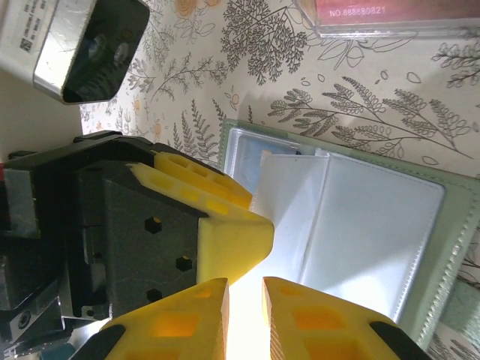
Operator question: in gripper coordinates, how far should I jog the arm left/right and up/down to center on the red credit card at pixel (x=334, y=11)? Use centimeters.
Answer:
Right by 4.3cm, up by 8.6cm
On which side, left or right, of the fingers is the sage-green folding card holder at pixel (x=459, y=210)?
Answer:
Right
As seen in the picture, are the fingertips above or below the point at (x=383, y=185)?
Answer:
Below
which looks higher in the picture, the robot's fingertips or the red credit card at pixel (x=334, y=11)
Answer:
The red credit card at pixel (x=334, y=11)
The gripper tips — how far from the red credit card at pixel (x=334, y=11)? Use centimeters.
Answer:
Roughly 13.1cm
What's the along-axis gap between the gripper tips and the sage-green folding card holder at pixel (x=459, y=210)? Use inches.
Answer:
Roughly 1.2in
